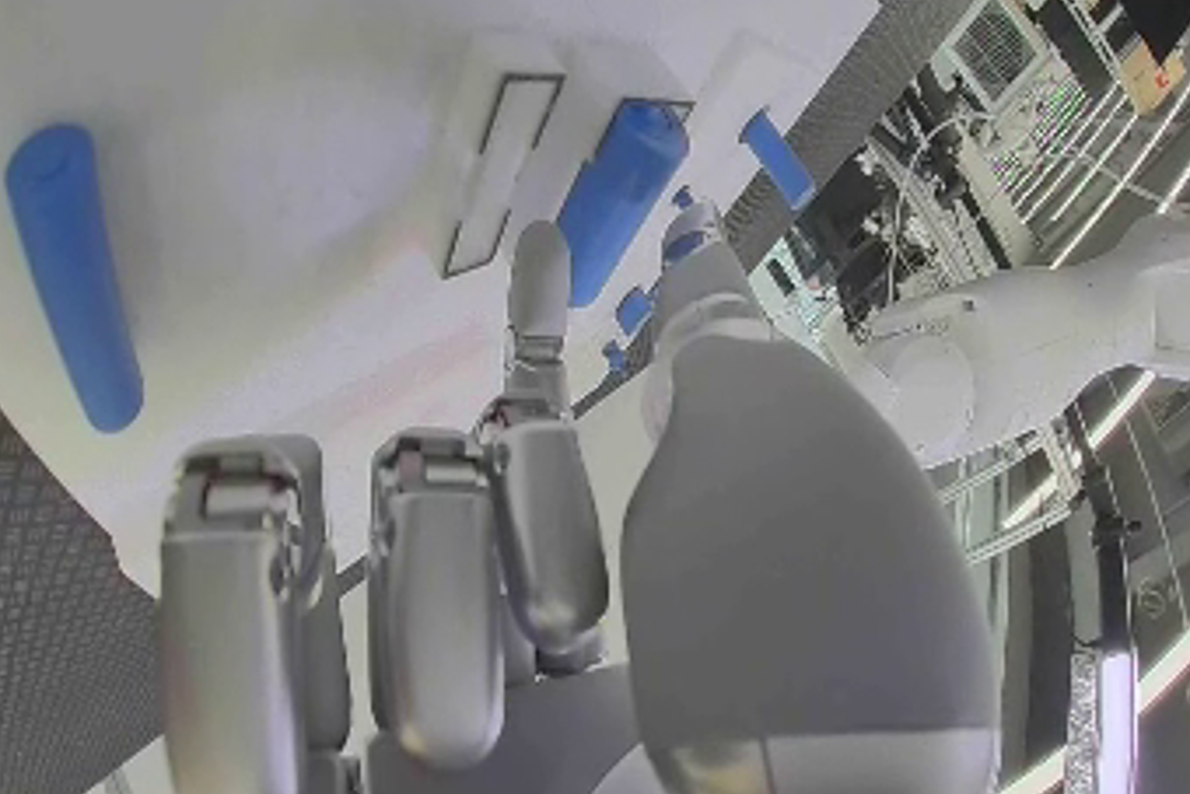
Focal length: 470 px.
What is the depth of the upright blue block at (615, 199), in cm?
13.4
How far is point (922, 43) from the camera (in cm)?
38.9
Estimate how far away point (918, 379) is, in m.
0.302
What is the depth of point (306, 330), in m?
0.121
